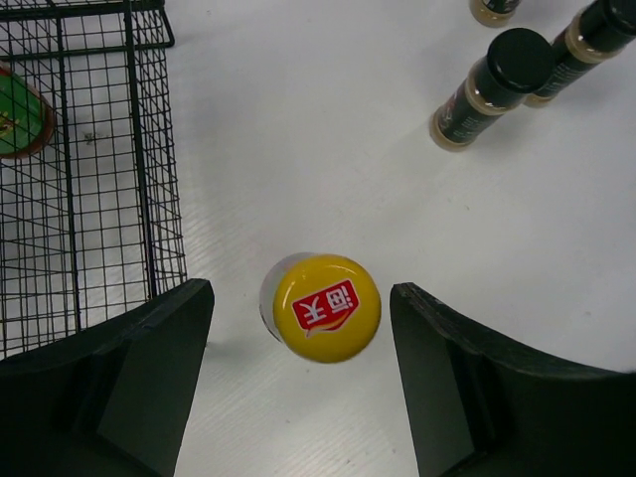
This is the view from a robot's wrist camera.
Prompt: Give me the range from the camera to the black cap at pixel (518, 69). Use centimetres.
Response: 22.1 cm.

Prompt: Give me the range from the camera to the yellow-capped bottle at pixel (321, 307). Use centimetres.
Response: 11.4 cm.

Prompt: Give me the range from the camera to the short dark black-capped jar at pixel (493, 14). Use centimetres.
Response: 32.6 cm.

Prompt: how much to nudge the hand left or right for the black cap at pixel (518, 69)
Use centimetres.
Response: 12.2 cm to the right.

